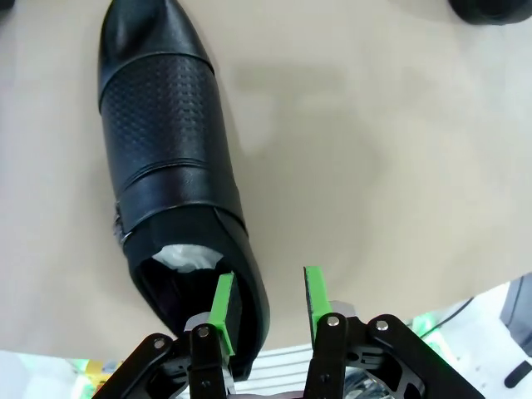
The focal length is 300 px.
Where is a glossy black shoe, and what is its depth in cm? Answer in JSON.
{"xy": [179, 226], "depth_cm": 13.8}
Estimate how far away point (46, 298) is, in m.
0.250
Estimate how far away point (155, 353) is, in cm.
9.1
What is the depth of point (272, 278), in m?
0.257
